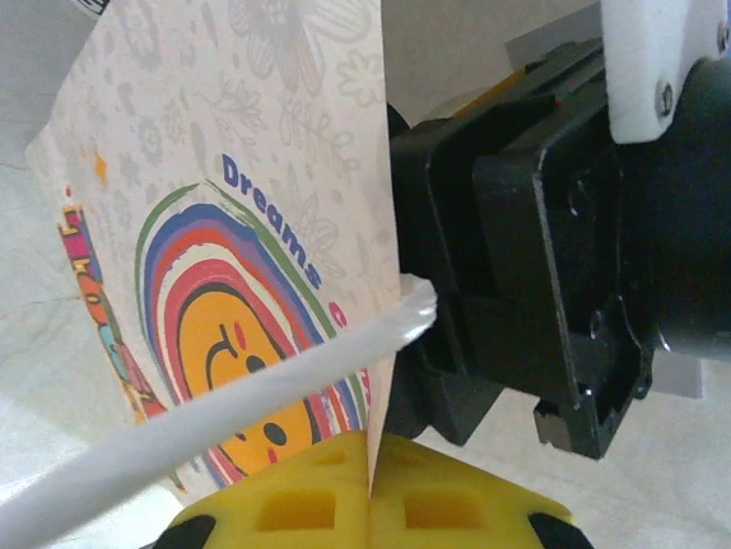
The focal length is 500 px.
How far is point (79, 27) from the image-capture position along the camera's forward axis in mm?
272

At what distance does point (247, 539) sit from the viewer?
5.9 cm

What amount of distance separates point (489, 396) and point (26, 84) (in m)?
0.28

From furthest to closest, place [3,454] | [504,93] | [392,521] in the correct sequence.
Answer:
[3,454] → [504,93] → [392,521]

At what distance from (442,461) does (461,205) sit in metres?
0.04

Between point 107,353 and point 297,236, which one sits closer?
point 297,236

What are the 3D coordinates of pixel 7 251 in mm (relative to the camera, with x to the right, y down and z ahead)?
(-182, -12, 250)

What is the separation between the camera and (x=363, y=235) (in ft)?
0.27

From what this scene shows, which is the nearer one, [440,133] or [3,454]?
[440,133]

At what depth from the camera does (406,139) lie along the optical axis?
0.08 metres

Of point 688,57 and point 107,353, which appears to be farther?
point 107,353

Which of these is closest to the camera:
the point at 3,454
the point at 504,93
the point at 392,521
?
the point at 392,521

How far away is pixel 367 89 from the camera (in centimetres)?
7.1

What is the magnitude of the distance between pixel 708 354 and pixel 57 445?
0.29 meters

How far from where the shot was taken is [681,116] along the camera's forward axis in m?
0.08

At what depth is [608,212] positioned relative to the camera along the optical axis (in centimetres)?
7.9

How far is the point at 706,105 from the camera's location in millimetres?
76

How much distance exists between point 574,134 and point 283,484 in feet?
0.21

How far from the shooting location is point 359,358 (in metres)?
0.07

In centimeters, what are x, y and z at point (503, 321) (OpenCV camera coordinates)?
(2.2, 0.7, 7.8)

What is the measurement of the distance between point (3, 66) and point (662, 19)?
29.6 cm

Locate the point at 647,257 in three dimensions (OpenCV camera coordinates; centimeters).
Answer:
(4.6, -0.3, 8.2)
